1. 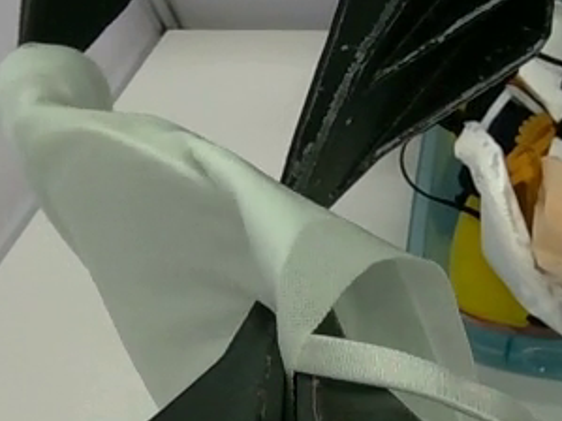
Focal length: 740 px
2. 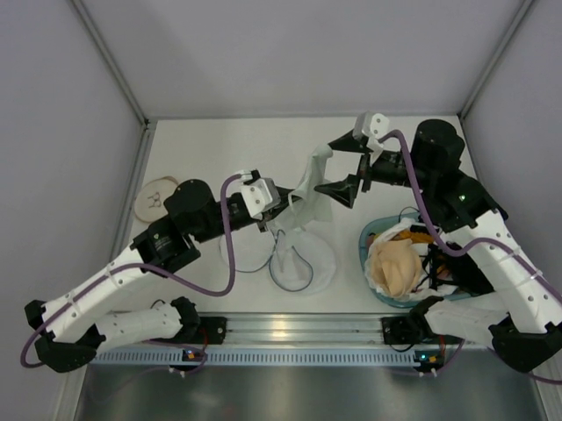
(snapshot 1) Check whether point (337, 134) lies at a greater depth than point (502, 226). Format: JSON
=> {"estimate": false}
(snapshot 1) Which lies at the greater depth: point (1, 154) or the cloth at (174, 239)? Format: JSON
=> {"estimate": "point (1, 154)"}
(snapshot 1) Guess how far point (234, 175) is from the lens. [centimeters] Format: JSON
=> {"estimate_cm": 13.3}
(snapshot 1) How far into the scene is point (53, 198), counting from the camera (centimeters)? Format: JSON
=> {"estimate_cm": 16.4}
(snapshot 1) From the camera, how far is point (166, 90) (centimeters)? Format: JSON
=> {"estimate_cm": 89.1}
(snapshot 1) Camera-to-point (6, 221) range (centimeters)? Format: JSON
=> {"estimate_cm": 82.7}
